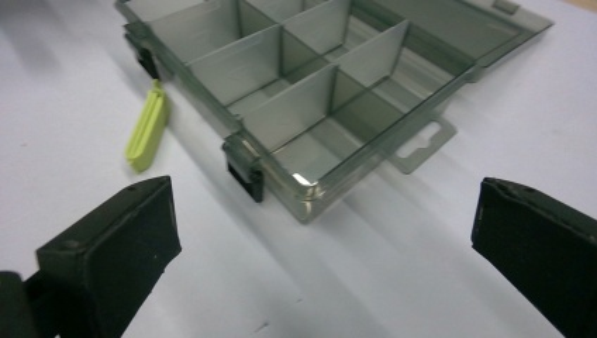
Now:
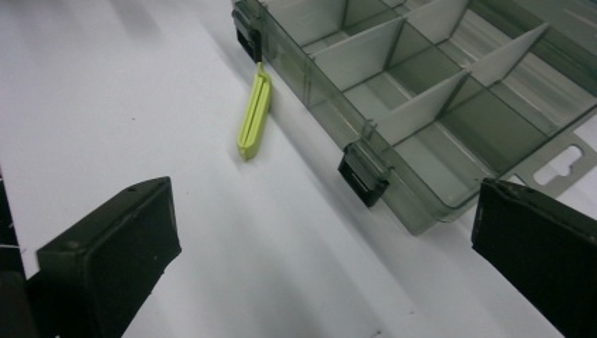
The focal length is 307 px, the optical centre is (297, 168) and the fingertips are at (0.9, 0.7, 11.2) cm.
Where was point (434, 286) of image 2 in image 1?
[322, 271]
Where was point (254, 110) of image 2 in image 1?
[146, 123]
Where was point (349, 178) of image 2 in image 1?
[236, 176]
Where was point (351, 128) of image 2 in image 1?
[222, 126]
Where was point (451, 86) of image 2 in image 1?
[324, 80]
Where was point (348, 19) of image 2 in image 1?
[244, 34]
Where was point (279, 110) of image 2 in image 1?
[177, 123]
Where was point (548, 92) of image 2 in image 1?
[429, 81]
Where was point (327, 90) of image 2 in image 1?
[202, 94]
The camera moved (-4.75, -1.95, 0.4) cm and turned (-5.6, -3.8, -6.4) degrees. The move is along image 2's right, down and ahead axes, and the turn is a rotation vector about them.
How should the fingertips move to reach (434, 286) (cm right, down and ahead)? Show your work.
In image 1: (322, 271)
Lens distortion: small
With the camera's turn undone = (322, 271) rotated by (5.6, 3.8, 6.4) degrees = (332, 242)
Shift in x = 332 - 434 = -102 px
Pixels from centre = 332 - 297 = 35 px
Depth = (focal length · move right - pixels from centre · move ahead) / shift = (307 · (-4.75) - 35 · 0.4) / (-102) = (-1458.25 - 14) / (-102) = -1472.25 / (-102) = 14.4 cm
Right of the camera = (x - centre x) · depth / focal length = (434 - 297) · 14.4 / 307 = 6.4 cm
Down from the camera = (y - centre y) · depth / focal length = (286 - 168) · 14.4 / 307 = 5.5 cm
Offset = (right, down, depth) - fingertips = (6.4, 5.5, 14.4) - (0.9, 0.7, 11.2) = (5.5, 4.8, 3.2) cm
Between the fingers? no
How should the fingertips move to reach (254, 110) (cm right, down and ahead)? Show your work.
In image 1: (146, 123)
Lens distortion: small
With the camera's turn undone = (146, 123) rotated by (5.6, 3.8, 6.4) degrees = (175, 78)
Shift in x = 175 - 254 = -79 px
Pixels from centre = 175 - 297 = -122 px
Depth = (focal length · move right - pixels from centre · move ahead) / shift = (307 · (-4.75) - (-122) · 0.4) / (-79) = (-1458.25 - (-48.8)) / (-79) = -1409.45 / (-79) = 17.8 cm
Right of the camera = (x - centre x) · depth / focal length = (254 - 297) · 17.8 / 307 = -2.5 cm
Down from the camera = (y - centre y) · depth / focal length = (110 - 168) · 17.8 / 307 = -3.4 cm
Offset = (right, down, depth) - fingertips = (-2.5, -3.4, 17.8) - (0.9, 0.7, 11.2) = (-3.4, -4.1, 6.6) cm
Between the fingers? no
